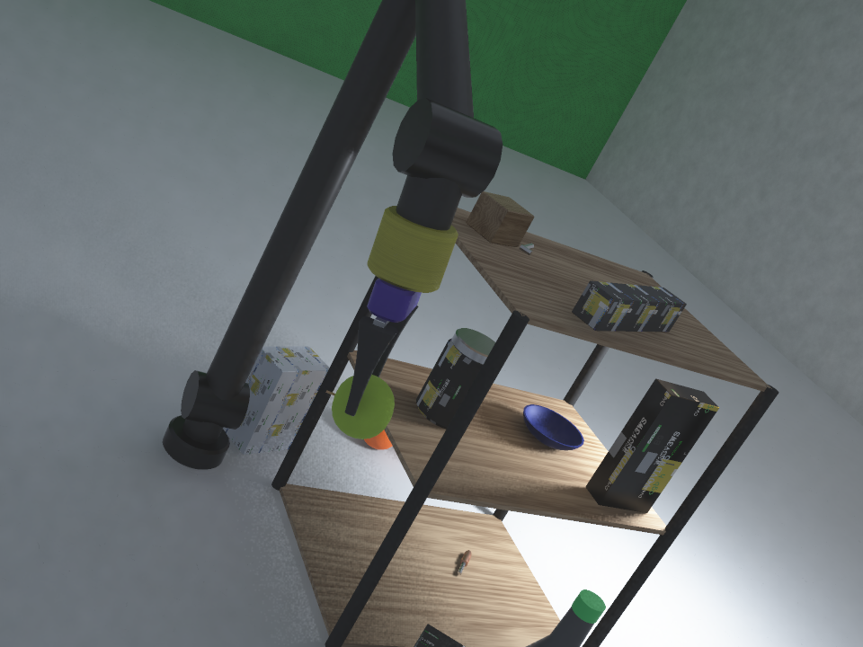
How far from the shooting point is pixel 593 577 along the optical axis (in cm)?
163.7

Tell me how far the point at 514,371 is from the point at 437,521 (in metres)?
0.78

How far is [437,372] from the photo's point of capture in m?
1.27

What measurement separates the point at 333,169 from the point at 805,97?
3.22m

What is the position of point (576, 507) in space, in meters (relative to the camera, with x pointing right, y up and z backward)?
(0.188, -0.238, -1.262)

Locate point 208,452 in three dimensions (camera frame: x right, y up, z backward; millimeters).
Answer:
(-317, -183, -1379)

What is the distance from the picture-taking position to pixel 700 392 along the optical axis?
1296 millimetres

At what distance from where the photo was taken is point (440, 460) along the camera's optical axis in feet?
3.58

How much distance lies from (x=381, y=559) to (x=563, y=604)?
49.2 centimetres

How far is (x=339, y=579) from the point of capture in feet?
4.31

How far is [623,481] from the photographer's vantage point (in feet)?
4.22

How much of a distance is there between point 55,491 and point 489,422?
57.5cm

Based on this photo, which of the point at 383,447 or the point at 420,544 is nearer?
the point at 420,544

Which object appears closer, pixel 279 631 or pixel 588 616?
pixel 588 616

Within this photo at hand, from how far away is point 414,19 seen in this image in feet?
3.72

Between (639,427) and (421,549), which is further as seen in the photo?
(421,549)

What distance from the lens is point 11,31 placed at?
2.75 metres
